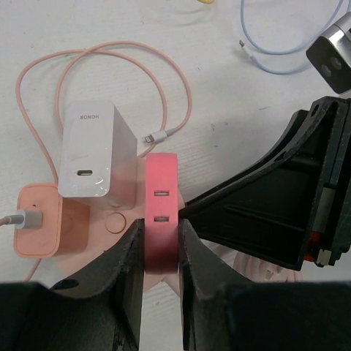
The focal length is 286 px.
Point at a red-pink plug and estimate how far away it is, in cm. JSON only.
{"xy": [159, 212], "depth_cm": 13.6}
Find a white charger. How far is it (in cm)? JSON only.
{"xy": [95, 153], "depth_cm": 14.7}
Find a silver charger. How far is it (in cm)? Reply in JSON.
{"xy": [343, 59], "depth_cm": 17.0}
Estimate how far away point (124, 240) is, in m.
0.114
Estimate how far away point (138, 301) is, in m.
0.115
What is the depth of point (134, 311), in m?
0.102
